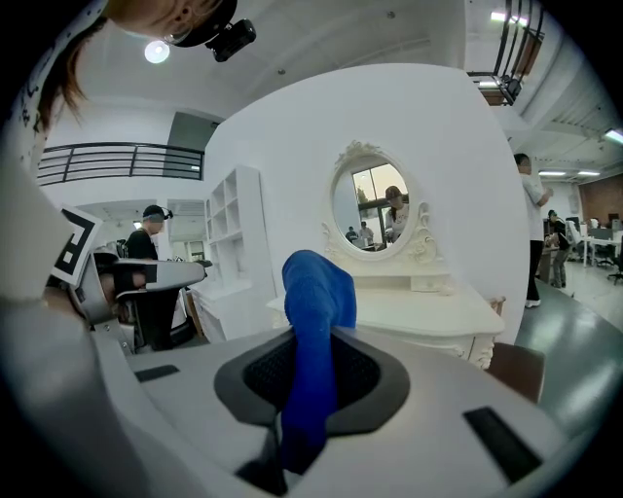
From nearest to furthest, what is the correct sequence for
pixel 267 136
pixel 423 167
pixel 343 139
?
pixel 423 167 → pixel 343 139 → pixel 267 136

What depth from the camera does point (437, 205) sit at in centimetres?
57.1

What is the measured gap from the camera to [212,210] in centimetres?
152.4

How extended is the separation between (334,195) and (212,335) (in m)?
1.83

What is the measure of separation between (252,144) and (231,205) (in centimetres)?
76.7

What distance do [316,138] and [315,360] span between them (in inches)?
47.69

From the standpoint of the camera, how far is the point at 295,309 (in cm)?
10.0

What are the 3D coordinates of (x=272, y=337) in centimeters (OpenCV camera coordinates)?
(-2.6, 5.3, 8.2)

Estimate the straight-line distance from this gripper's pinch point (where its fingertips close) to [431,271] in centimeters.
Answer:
67.9

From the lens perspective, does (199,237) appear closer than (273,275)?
No

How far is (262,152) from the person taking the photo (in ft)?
4.18

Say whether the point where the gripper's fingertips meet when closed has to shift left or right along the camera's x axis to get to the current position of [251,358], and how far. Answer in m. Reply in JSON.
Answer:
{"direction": "left", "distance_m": 0.023}

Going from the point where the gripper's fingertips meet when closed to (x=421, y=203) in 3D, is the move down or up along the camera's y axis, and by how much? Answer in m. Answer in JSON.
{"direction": "up", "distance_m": 0.293}

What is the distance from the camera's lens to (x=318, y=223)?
3.266 feet

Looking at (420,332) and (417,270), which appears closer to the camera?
(420,332)

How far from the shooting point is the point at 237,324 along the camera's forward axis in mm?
1042

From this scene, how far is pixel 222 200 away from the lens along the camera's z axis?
152.6cm

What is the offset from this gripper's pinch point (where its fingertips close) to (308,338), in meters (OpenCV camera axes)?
(0.003, 0.004, -0.017)

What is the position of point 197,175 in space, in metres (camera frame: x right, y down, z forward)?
(-2.490, -1.650, 2.448)

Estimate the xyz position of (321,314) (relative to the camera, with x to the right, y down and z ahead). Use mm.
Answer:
(6, 43, 97)

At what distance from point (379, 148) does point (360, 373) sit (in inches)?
37.09

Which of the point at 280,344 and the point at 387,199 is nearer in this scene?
the point at 280,344

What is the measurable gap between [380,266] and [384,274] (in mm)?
100

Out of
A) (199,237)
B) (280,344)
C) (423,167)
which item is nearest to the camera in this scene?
(280,344)

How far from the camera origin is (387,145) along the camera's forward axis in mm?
653

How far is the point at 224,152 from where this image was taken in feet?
5.90

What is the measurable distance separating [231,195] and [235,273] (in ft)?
3.06
